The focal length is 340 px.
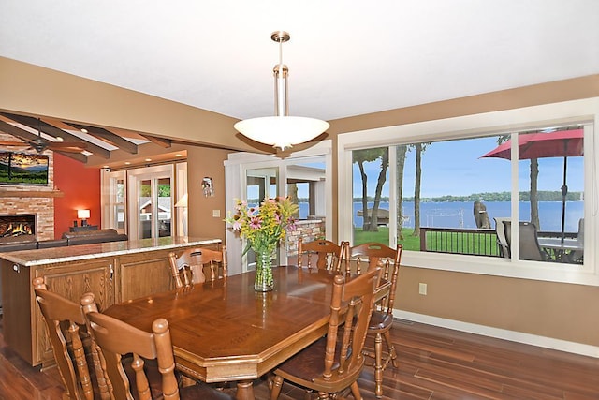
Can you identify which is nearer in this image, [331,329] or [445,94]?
[331,329]

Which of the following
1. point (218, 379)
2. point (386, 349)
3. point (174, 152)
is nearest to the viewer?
point (218, 379)

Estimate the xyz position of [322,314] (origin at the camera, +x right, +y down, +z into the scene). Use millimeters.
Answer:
(115, 574, 1724)

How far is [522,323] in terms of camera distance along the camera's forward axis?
318 centimetres

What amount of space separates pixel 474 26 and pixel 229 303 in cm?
220

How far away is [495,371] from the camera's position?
2.64 m

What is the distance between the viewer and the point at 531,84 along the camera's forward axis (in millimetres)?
3094

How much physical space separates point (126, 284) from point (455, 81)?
11.6ft

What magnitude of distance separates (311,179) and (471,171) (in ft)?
6.81

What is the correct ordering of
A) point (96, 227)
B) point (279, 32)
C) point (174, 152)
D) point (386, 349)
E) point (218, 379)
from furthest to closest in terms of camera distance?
point (96, 227) > point (174, 152) > point (386, 349) > point (279, 32) > point (218, 379)

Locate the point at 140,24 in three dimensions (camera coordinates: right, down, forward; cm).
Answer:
(-93, -103, 201)

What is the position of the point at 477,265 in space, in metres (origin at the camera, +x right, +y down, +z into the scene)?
(1.76, 0.65, 3.38)

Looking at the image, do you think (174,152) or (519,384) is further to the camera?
(174,152)

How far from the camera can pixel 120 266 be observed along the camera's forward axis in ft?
10.4

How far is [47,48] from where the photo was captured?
90.6 inches

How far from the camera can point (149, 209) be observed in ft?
25.7

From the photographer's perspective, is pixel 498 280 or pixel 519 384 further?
pixel 498 280

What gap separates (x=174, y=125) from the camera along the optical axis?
357 cm

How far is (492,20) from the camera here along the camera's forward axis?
2012mm

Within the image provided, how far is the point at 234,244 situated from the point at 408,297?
9.54 ft

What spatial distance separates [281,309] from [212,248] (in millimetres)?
2386

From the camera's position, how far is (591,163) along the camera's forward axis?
288 centimetres

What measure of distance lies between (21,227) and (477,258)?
9.09 metres
